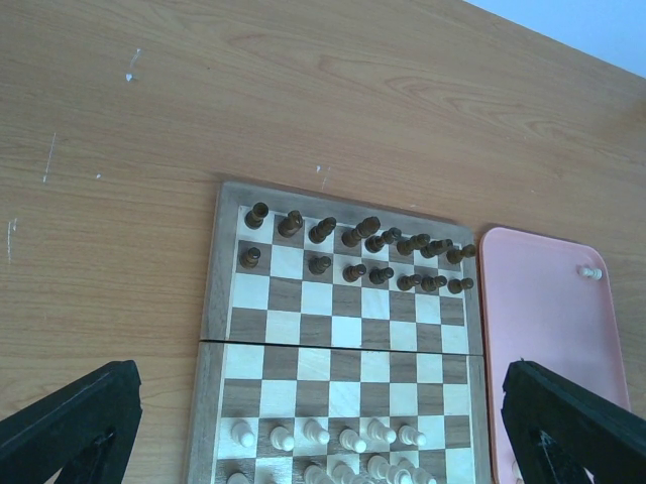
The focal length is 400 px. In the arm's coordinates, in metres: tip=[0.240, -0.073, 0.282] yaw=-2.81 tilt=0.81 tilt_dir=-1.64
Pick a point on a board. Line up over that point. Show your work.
Board: at (273, 315)
Where the gripper would land: (206, 370)
Gap right in the image ≈ 0.053 m
Gap up in the image ≈ 0.046 m
Image right, in the arm's axes = (cos(yaw), sin(yaw)) = (cos(-2.81), sin(-2.81)) = (-0.946, -0.326)
Image up, in the arm's axes = (-sin(yaw), cos(yaw)) = (0.326, -0.946)
Move = gap right · image right + gap up · image up = 0.053 · (-0.946, -0.326) + 0.046 · (0.326, -0.946) = (-0.035, -0.061) m
Goal = tip + move = (0.240, -0.073) + (-0.035, -0.061) = (0.205, -0.134) m
Length of the move = √((-0.035)² + (-0.061)²) = 0.070 m
Lined up to begin with (within 0.02 m)? 0.070 ≥ 0.02, so no
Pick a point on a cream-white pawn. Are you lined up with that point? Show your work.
Cream-white pawn: at (350, 441)
Where the gripper would land: (206, 370)
Gap right in the image ≈ 0.124 m
Gap up in the image ≈ -0.058 m
Image right, in the arm's axes = (cos(yaw), sin(yaw)) = (cos(-2.81), sin(-2.81)) = (-0.946, -0.326)
Image up, in the arm's axes = (-sin(yaw), cos(yaw)) = (0.326, -0.946)
Move = gap right · image right + gap up · image up = 0.124 · (-0.946, -0.326) + (-0.058) · (0.326, -0.946) = (-0.136, 0.014) m
Goal = tip + move = (0.240, -0.073) + (-0.136, 0.014) = (0.104, -0.059) m
Length of the move = √((-0.136)² + 0.014²) = 0.137 m
Lined up (within 0.02 m)? 0.137 ≥ 0.02, so no
